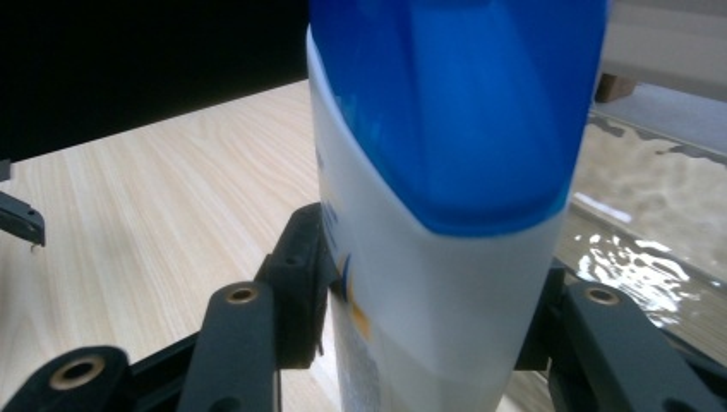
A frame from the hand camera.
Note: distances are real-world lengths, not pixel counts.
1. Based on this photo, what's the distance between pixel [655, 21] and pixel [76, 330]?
1633 millimeters
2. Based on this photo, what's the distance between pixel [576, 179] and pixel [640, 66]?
1352 millimeters
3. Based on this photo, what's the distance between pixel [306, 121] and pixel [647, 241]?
347 millimeters
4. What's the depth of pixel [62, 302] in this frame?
245 millimeters
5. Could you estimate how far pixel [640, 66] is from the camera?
1282 millimeters
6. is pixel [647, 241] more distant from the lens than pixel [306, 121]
Nope
